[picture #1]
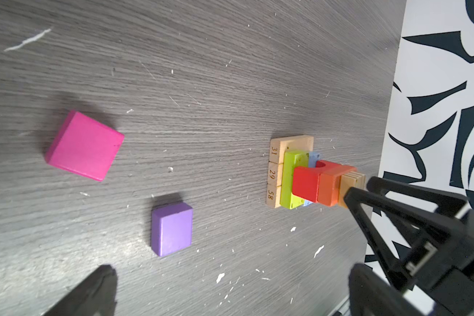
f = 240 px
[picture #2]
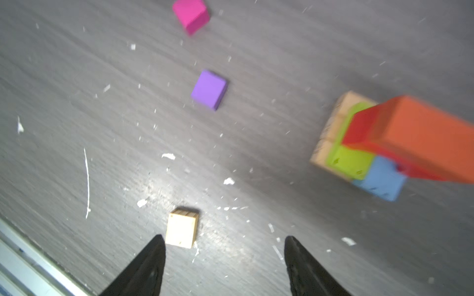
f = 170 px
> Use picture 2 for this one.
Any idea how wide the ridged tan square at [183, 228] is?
3.2 centimeters
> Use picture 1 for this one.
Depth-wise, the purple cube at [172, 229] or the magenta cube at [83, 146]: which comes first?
the magenta cube
